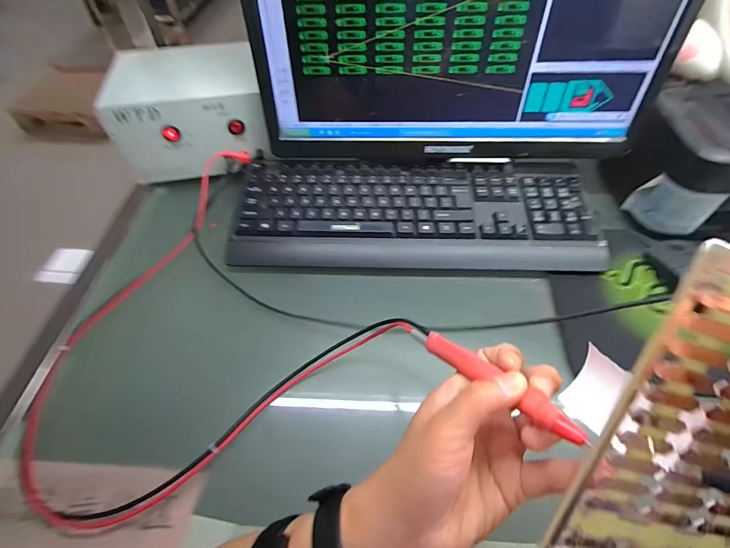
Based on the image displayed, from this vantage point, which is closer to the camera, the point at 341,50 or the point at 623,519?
the point at 623,519

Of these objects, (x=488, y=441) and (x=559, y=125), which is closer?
(x=488, y=441)

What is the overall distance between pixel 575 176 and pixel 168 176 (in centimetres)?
55.0

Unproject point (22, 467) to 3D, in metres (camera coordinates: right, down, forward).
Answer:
(-0.272, 0.153, 0.301)

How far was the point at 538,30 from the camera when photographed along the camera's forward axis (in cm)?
37.8

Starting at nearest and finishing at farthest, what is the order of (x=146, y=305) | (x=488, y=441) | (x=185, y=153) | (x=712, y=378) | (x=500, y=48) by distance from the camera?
1. (x=712, y=378)
2. (x=488, y=441)
3. (x=500, y=48)
4. (x=146, y=305)
5. (x=185, y=153)

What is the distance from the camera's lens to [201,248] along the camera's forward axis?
0.46 m

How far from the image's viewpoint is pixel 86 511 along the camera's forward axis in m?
0.30

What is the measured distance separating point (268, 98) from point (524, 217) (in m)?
0.33

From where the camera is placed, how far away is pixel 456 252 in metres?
0.43

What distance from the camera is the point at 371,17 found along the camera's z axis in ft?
1.23

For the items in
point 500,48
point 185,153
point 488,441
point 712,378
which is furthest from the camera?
point 185,153

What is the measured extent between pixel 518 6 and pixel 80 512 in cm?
58.5

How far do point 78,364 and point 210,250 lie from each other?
173 millimetres

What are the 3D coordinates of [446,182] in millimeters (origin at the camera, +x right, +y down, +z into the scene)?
(104, -117, 479)

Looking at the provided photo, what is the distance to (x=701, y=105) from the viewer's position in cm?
42.4

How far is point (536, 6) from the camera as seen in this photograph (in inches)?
14.40

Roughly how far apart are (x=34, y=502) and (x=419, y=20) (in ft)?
1.80

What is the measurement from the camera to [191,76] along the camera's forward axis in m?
0.62

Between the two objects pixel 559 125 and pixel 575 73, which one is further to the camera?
pixel 559 125

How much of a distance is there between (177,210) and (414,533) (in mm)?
500

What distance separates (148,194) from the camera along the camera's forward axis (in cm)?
54.2

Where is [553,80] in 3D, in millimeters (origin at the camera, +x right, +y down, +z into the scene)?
(205, -212, 410)
